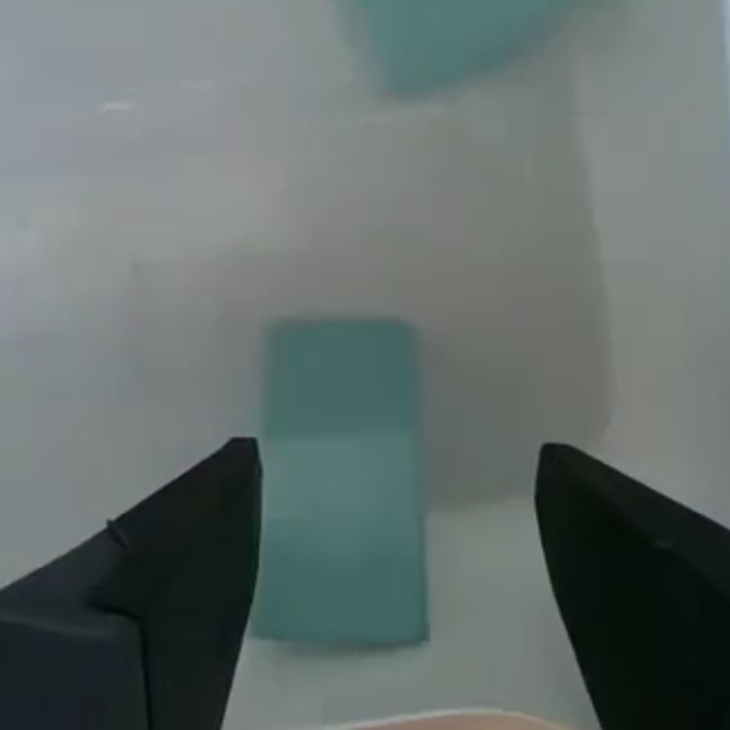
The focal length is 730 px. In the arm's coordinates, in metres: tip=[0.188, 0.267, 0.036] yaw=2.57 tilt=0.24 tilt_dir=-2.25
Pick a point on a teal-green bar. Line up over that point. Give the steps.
Teal-green bar: pixel (341, 478)
Where the gripper would land: (374, 423)
Offset right in the picture ≈ -0.006 m
Offset up in the picture ≈ -0.012 m
Picture right, in the arm's axes = (cos(yaw), sin(yaw)) = (cos(2.57), sin(2.57)) = (-0.841, 0.541)
Picture up, in the arm's axes = (-sin(yaw), cos(yaw)) = (-0.541, -0.841)
Move = offset right × picture right + offset up × picture up = -0.006 × (-0.841, 0.541) + (-0.012) × (-0.541, -0.841) = (0.012, 0.007) m
Target = tip + move = (0.188, 0.267) + (0.012, 0.007) = (0.200, 0.274) m
Distance to move = √(0.012² + 0.007²) = 0.014 m
Lined up to begin with (within 0.02 m)? 0.014 < 0.02, so yes
